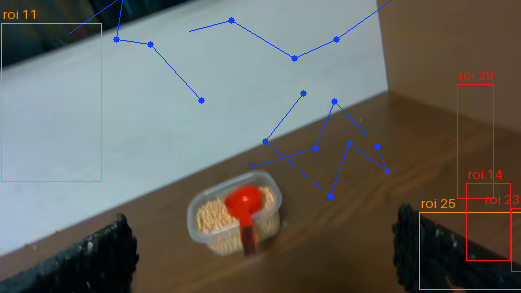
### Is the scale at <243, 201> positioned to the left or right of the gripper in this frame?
Left

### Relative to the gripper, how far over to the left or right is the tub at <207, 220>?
Left 0.087 m

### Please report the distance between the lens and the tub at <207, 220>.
0.449 m

